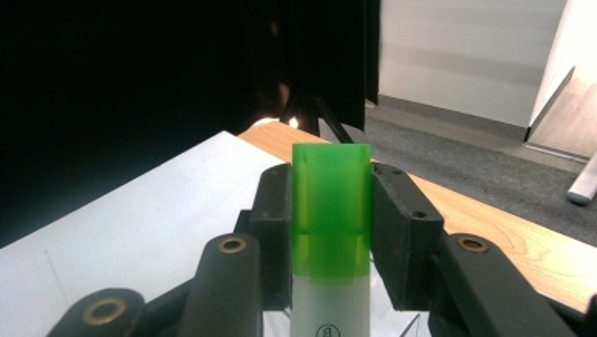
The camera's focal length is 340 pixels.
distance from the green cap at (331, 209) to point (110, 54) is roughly 112.5 cm
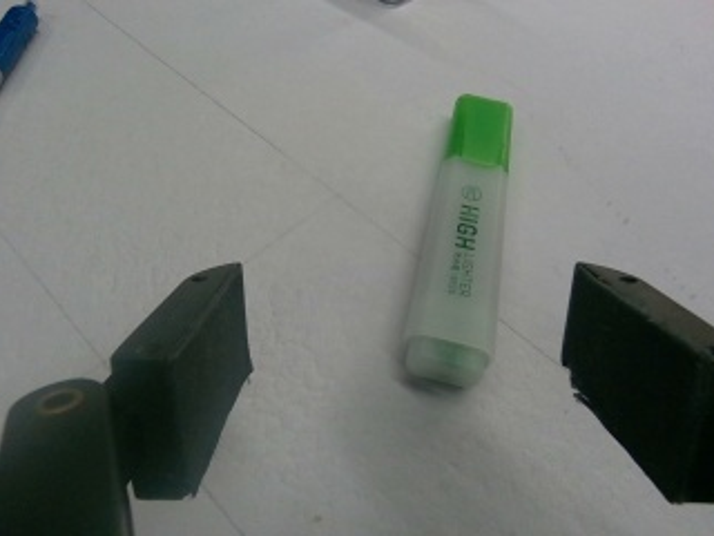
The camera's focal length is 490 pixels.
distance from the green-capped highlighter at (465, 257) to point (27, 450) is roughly 11.9 cm
